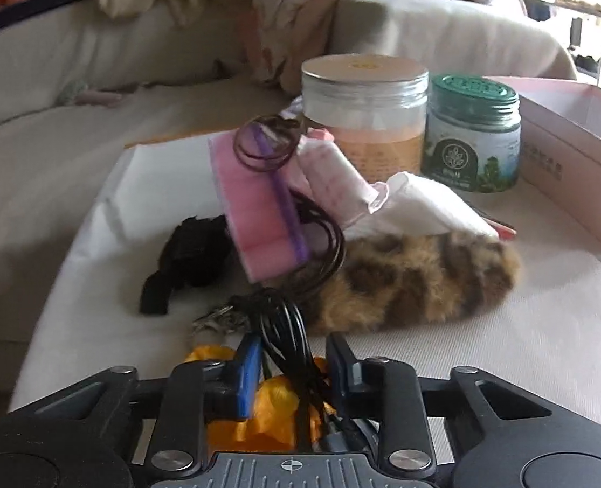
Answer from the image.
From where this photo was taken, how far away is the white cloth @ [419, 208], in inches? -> Somewhere near 7.2 inches.
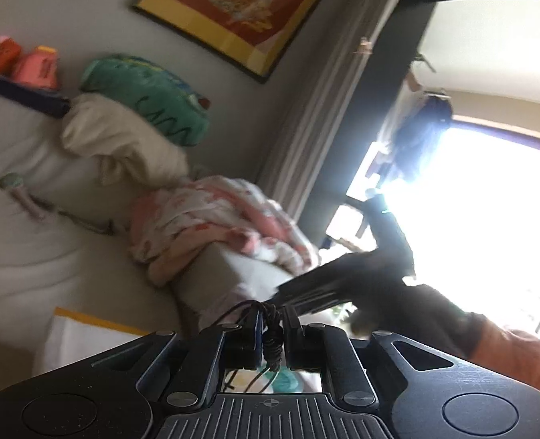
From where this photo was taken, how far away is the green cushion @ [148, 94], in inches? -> Somewhere near 33.3 inches.
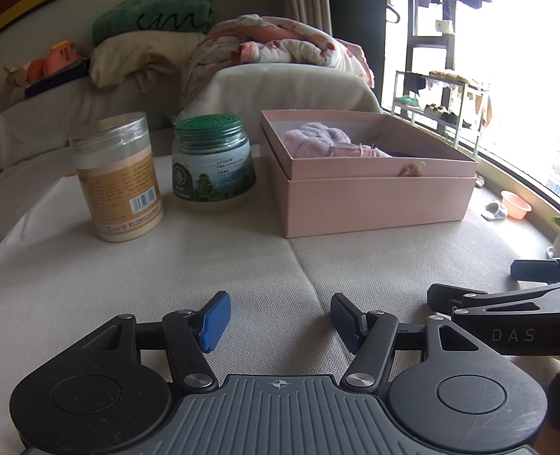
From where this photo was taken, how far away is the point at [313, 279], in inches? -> Somewhere near 7.3 inches.
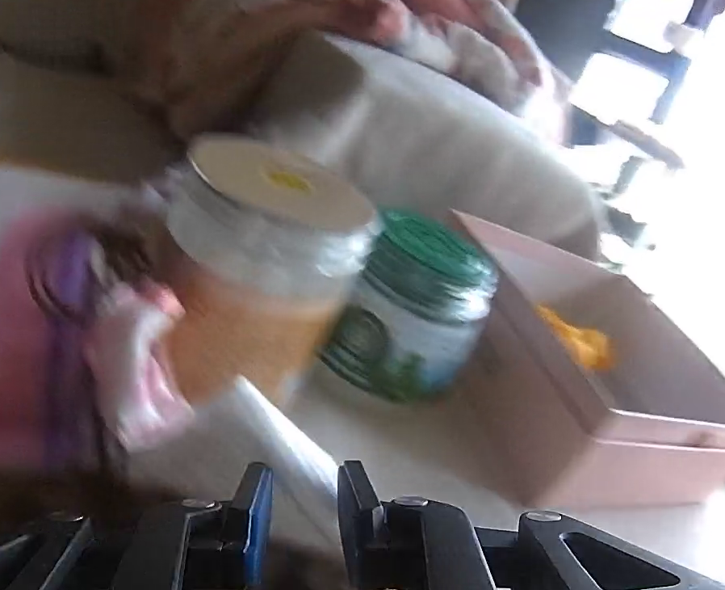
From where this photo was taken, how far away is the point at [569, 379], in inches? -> Somewhere near 11.3 inches.
